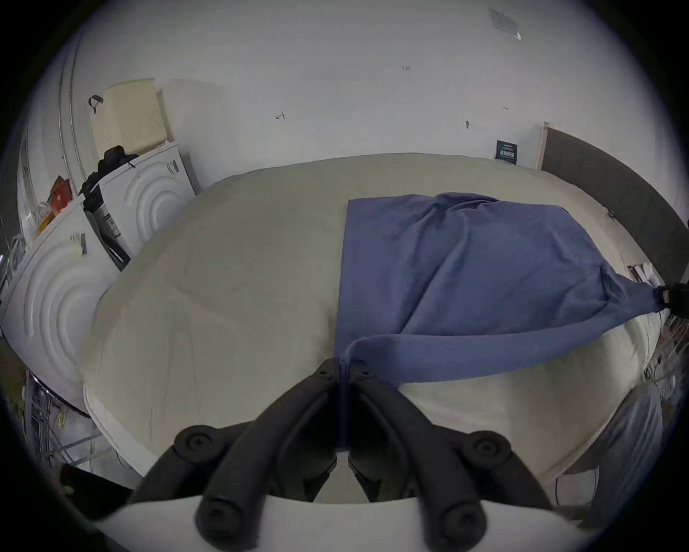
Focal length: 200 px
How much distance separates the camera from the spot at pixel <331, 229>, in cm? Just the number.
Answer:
36.2
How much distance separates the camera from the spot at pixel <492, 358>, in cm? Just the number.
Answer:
13.9
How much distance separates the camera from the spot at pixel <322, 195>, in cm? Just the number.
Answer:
49.7
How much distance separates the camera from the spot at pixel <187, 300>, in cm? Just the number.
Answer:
27.9
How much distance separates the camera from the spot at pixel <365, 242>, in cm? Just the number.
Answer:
30.2
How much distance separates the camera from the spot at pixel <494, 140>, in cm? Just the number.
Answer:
78.9
